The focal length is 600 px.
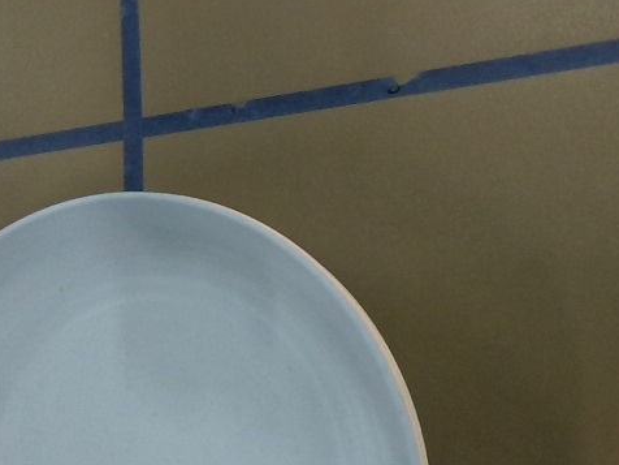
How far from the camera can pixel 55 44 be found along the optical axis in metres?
0.316

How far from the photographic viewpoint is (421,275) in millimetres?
245

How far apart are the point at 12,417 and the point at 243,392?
0.106m

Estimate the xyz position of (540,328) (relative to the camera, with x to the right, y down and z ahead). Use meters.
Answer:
(0.090, 0.038, 0.230)

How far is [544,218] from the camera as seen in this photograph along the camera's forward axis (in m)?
0.234

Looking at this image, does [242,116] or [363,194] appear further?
[242,116]

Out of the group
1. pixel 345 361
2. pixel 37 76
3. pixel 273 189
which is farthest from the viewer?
pixel 37 76

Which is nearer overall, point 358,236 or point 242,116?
point 358,236

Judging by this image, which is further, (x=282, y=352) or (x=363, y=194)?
(x=363, y=194)

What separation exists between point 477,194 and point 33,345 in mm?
198

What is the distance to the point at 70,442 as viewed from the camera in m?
0.256

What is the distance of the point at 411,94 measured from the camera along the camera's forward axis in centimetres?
25.6

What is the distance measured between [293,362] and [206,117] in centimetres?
12.3

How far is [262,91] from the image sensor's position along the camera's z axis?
0.906 feet

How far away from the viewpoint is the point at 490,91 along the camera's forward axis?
24.7 cm

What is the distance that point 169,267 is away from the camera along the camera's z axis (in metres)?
0.249

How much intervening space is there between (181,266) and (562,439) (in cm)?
16.3

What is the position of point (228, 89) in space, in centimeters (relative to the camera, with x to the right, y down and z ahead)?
(-3.7, -6.6, 28.1)

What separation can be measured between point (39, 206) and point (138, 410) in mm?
118

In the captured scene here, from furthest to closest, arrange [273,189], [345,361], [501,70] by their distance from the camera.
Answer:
1. [273,189]
2. [501,70]
3. [345,361]

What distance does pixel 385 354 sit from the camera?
8.00 inches

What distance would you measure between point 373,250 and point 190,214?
0.076 meters

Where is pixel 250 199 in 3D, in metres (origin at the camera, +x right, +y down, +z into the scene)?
(-0.026, -0.014, 0.270)
